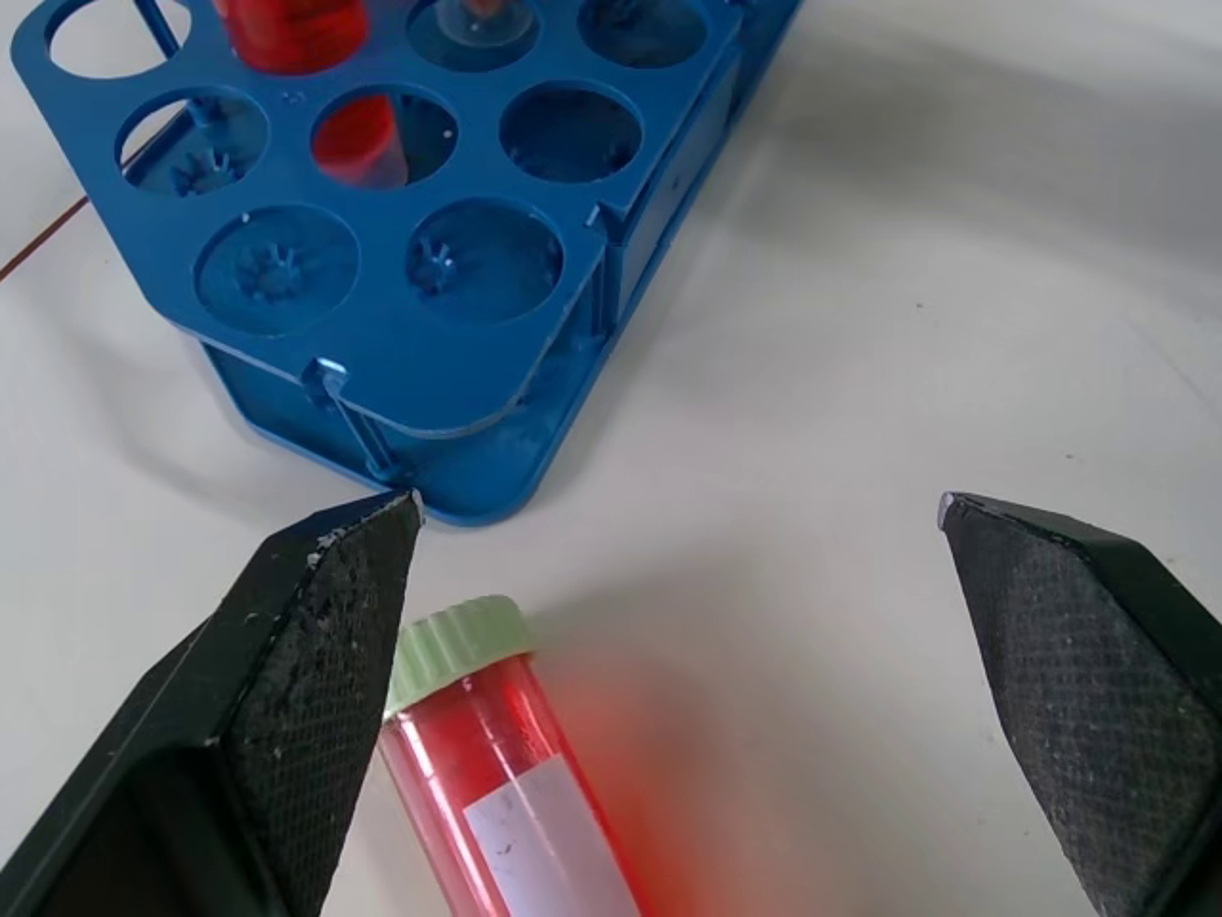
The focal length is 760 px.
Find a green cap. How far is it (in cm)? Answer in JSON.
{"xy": [463, 648], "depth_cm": 12.9}
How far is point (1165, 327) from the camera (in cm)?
18.8
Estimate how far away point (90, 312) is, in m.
0.181
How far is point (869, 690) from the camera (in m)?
0.150
